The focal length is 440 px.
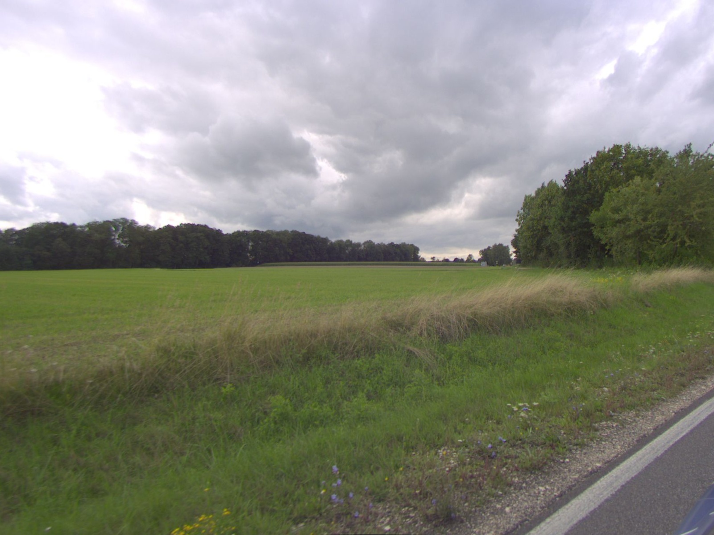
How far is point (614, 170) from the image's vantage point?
35.3 metres

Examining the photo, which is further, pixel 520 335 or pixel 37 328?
pixel 37 328

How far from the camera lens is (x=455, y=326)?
25.3ft

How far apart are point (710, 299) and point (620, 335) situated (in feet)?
32.5

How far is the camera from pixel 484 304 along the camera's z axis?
8.27 metres

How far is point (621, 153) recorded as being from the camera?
124 feet

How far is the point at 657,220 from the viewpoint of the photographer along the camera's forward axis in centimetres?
2636

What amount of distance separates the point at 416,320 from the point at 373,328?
1.02 meters

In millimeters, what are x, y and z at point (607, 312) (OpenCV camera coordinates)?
(6437, 1113, 11166)

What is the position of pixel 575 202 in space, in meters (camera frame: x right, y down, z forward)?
(19.60, -5.62, 38.93)

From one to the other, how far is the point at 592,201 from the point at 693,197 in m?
11.1

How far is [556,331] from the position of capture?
8.78 metres

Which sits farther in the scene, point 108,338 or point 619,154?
point 619,154

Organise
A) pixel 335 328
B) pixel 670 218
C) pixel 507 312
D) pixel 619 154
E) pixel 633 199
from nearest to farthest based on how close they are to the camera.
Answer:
1. pixel 335 328
2. pixel 507 312
3. pixel 670 218
4. pixel 633 199
5. pixel 619 154

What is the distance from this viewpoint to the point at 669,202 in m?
31.5

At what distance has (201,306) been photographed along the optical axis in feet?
44.0

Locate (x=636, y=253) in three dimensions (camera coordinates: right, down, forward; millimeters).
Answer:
(18638, -873, 28849)

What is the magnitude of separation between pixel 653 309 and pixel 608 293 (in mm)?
1863

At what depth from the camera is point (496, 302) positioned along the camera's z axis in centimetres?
899

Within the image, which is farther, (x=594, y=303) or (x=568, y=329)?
(x=594, y=303)

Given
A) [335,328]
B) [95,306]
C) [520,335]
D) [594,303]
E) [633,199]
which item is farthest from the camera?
[633,199]

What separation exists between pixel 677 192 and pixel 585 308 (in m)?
28.0

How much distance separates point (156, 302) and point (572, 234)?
41.4 m
